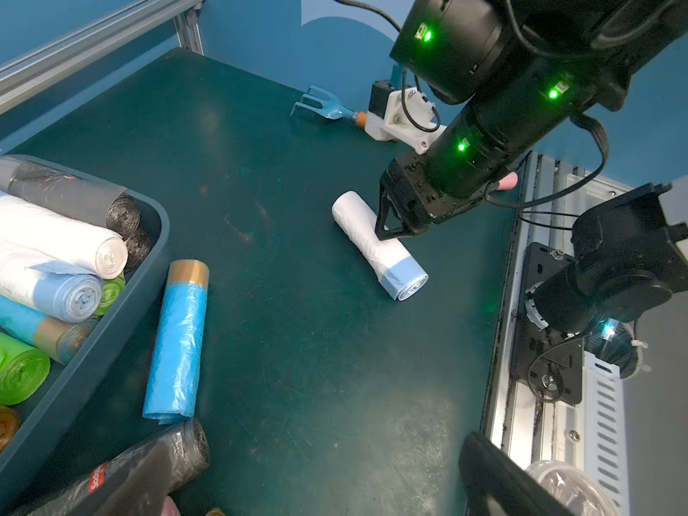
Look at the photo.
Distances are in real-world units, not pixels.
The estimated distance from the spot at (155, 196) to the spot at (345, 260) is 27.3 cm.
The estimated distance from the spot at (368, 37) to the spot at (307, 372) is 50.3 cm.
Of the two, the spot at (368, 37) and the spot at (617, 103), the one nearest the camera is the spot at (617, 103).
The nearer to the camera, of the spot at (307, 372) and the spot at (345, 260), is the spot at (307, 372).
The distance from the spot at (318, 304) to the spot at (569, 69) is 26.6 cm.
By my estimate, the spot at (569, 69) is 19.4 cm from the camera.
